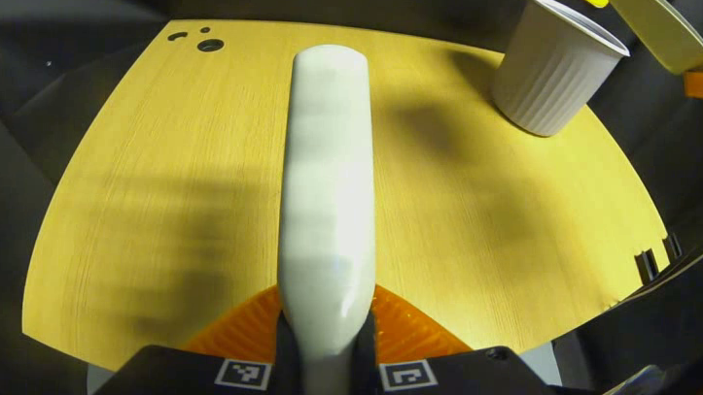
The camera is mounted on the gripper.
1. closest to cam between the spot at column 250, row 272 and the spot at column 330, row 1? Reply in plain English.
Comparing how far the spot at column 250, row 272 and the spot at column 330, row 1 are from the camera, the nearer is the spot at column 250, row 272.
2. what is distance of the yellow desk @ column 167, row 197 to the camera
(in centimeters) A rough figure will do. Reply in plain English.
The yellow desk @ column 167, row 197 sits 30 cm from the camera.
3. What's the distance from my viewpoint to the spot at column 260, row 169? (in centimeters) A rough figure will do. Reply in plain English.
In this image, the depth of the spot at column 260, row 169 is roughly 35 cm.
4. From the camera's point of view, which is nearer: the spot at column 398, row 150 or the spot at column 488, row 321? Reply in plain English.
From the camera's viewpoint, the closer of the spot at column 398, row 150 and the spot at column 488, row 321 is the spot at column 488, row 321.
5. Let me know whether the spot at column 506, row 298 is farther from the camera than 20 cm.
yes
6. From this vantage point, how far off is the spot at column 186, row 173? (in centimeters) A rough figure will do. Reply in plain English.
In camera coordinates, the spot at column 186, row 173 has a depth of 32 cm.
